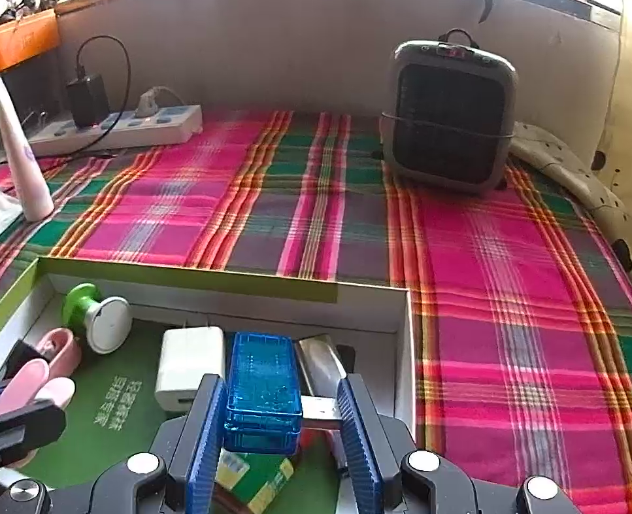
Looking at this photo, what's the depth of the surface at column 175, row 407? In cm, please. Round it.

About 18 centimeters.

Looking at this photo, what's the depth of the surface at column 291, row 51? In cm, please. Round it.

About 50 centimeters.

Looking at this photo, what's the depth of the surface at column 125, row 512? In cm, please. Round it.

About 6 centimeters.

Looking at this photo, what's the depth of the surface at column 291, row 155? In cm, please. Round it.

About 42 centimeters.

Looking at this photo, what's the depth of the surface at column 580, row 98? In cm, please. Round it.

About 42 centimeters.

